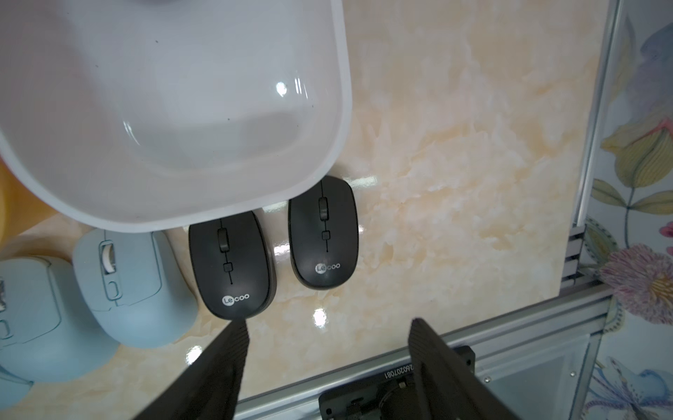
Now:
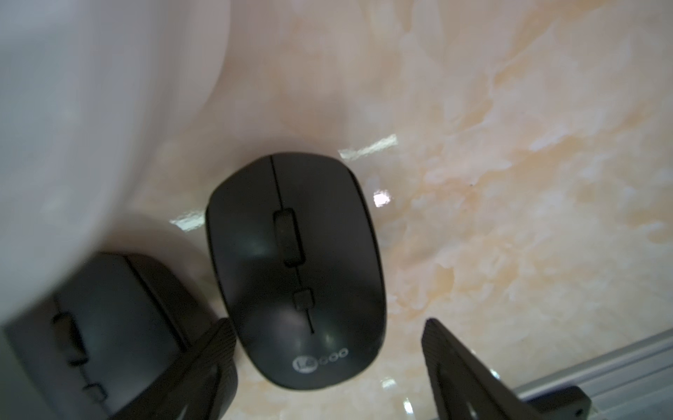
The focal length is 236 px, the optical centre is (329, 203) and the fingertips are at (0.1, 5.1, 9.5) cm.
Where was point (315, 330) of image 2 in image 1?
[328, 251]
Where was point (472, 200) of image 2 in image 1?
[402, 210]
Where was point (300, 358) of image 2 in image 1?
[319, 265]
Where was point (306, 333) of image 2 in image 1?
[324, 251]
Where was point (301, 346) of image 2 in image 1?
[321, 258]
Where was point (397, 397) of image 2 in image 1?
[358, 331]
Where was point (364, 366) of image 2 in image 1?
[344, 280]
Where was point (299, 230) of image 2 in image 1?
[328, 206]
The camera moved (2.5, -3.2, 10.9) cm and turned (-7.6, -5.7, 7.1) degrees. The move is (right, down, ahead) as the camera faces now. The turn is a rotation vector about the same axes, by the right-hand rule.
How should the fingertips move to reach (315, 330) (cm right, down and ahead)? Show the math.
In image 1: (328, 251)
Lens distortion: small
Without the rotation = (328, 251) rotated by (7.6, 5.7, -7.1) degrees = (355, 218)
Disparity in y = 218 − 330 = -112 px
Pixels from centre = 218 − 203 = 15 px
Depth = (focal length × move down − pixels from centre × move ahead) ÷ disparity = (236 × (-3.2) − 15 × 10.9) ÷ (-112) = (-755.2 − 163.5) ÷ (-112) = -918.7 ÷ (-112) = 8.2 cm
Right of the camera ≈ -0.5 cm
Down from the camera ≈ 4.2 cm
Offset = (right, down, depth) − fingertips = (-0.5, 4.2, 8.2) − (0.1, 5.1, 9.5) = (-0.6, -0.9, -1.3) cm
Between the fingers? maybe
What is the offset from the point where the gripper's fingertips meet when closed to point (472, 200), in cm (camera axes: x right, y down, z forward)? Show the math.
In image 1: (402, 210)
Lens distortion: small
Without the rotation = (402, 210) rotated by (7.6, 5.7, -7.1) degrees = (428, 167)
Disparity in x = 428 − 472 = -44 px
Pixels from centre = 428 − 329 = 99 px
Depth = (focal length × move right − pixels from centre × move ahead) ÷ disparity = (236 × 2.5 − 99 × 10.9) ÷ (-44) = (590 − 1079.1) ÷ (-44) = -489.1 ÷ (-44) = 11.1 cm
Right of the camera = (x − centre x) × depth ÷ focal length = (472 − 329) × 11.1 ÷ 236 = 6.7 cm
Down from the camera = (y − centre y) × depth ÷ focal length = (200 − 203) × 11.1 ÷ 236 = -0.1 cm
Offset = (right, down, depth) − fingertips = (6.7, -0.1, 11.1) − (0.1, 5.1, 9.5) = (6.6, -5.2, 1.6) cm
Between the fingers? no
